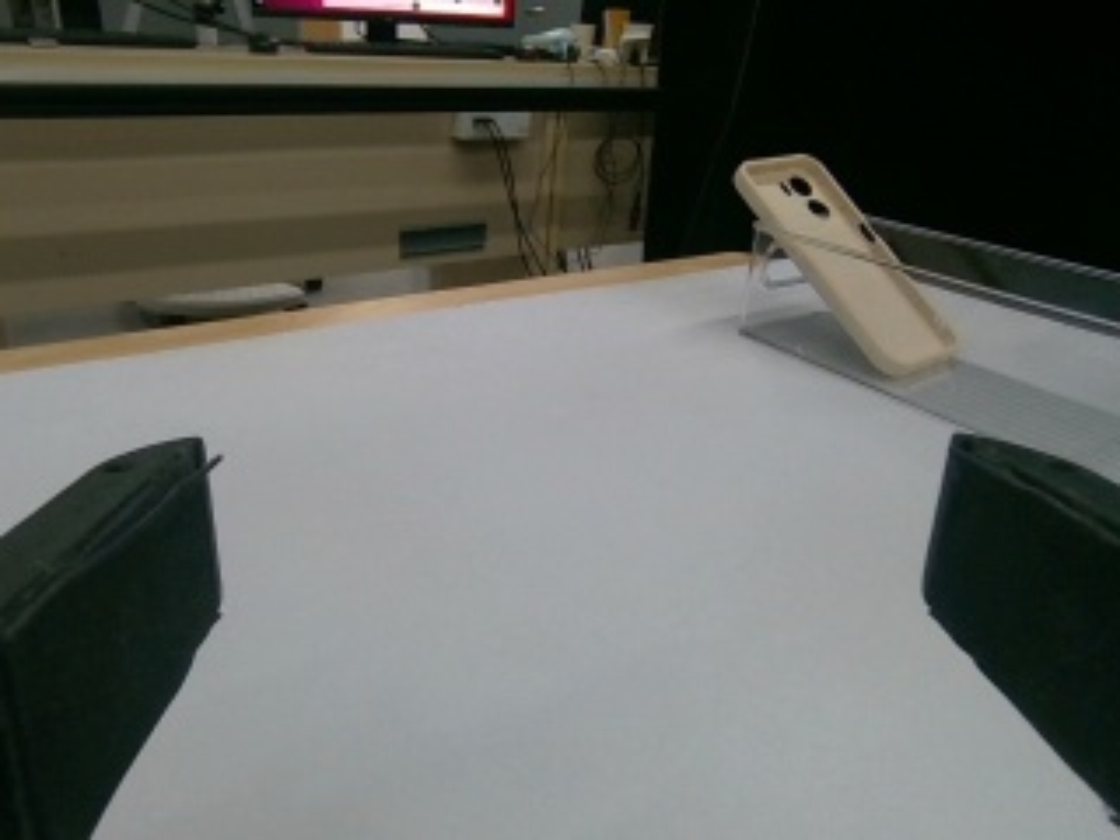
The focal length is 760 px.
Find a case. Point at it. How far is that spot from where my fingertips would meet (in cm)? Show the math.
Where the fingertips would meet: pixel (558, 463), depth ≈ 11.2 cm
Case: pixel (845, 264), depth ≈ 47.2 cm
Forward = object depth - fingertip depth = 47.2 - 11.2 = 36.0 cm
Right of the fingertips ≈ 21.4 cm
Down from the fingertips ≈ -10.3 cm
Total distance = √(forward² + right² + down²) = √(36.0² + 21.4² + (-10.3)²) = 43.1 cm
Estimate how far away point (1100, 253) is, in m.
1.100
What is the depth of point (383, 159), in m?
1.517
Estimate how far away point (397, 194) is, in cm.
156.8
